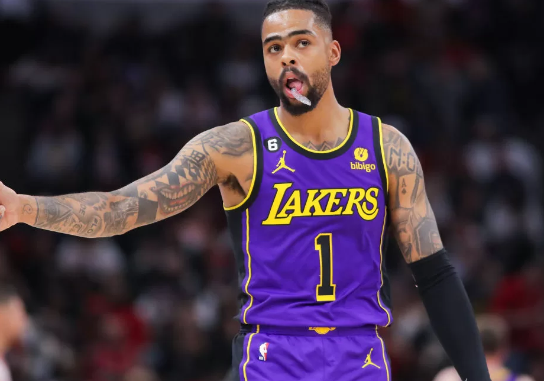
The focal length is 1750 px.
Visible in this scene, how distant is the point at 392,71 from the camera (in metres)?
26.2

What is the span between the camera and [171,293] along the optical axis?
21992 mm

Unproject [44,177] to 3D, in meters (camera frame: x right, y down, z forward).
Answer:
(-3.04, -0.18, 23.34)

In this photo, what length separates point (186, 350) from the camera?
20.9 metres

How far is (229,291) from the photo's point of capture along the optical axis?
859 inches

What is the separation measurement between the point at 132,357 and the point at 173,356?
1.82ft

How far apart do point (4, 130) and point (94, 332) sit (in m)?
5.31

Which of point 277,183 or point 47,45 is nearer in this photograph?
point 277,183

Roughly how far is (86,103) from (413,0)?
646 cm

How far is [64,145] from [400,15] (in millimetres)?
6666

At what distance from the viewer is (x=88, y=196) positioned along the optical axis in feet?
24.7

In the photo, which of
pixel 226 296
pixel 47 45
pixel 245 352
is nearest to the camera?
pixel 245 352

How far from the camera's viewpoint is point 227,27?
87.7ft

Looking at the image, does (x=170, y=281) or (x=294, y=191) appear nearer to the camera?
(x=294, y=191)

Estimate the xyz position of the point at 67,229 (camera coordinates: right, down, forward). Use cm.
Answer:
(-86, 16, 732)

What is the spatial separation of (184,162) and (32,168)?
52.5 ft

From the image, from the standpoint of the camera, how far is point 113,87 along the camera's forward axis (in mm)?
24974

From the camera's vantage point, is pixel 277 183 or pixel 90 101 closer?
pixel 277 183

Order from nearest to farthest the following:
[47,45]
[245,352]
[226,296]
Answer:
1. [245,352]
2. [226,296]
3. [47,45]

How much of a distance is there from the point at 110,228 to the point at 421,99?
1910cm

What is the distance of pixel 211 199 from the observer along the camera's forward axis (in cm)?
2404

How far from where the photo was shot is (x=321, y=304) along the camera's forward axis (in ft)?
25.3

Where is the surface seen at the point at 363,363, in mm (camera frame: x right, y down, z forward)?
(402, 761, 7693)
